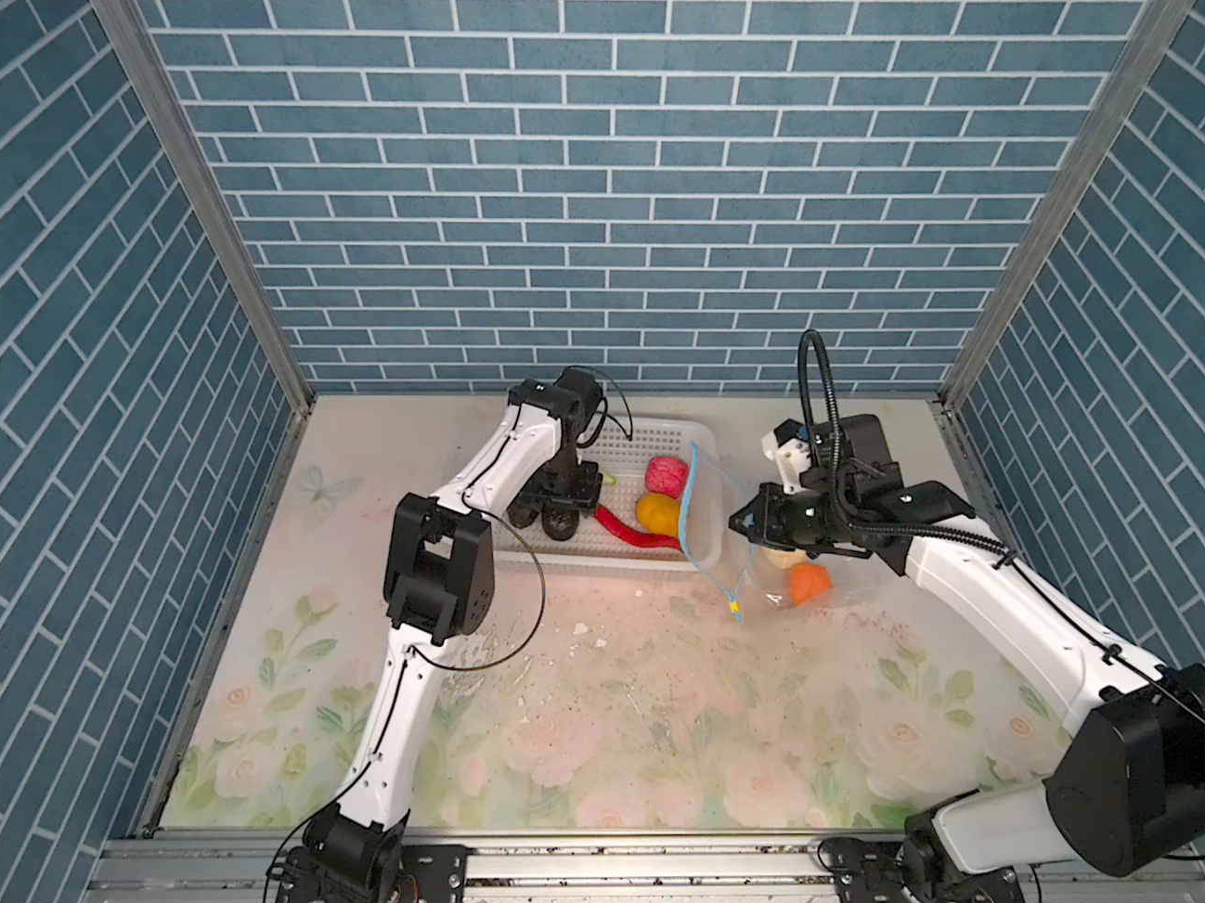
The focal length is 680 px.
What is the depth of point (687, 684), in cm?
90.4
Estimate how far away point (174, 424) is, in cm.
90.9
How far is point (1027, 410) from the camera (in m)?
1.066
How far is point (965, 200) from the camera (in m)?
0.984
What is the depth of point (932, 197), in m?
0.980
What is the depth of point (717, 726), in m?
0.865
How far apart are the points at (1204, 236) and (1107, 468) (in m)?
0.293
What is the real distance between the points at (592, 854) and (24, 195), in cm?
90.8
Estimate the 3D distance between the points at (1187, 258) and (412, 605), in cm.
92.7
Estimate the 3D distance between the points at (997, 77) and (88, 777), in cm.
134.9
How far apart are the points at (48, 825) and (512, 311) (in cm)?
85.9
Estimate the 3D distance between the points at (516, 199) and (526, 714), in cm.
70.6
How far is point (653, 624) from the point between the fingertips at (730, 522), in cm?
21.1
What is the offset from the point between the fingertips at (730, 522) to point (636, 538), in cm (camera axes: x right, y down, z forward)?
-10.6, 4.2, 17.8
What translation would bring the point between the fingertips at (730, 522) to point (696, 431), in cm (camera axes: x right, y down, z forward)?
-1.2, -12.0, 21.3
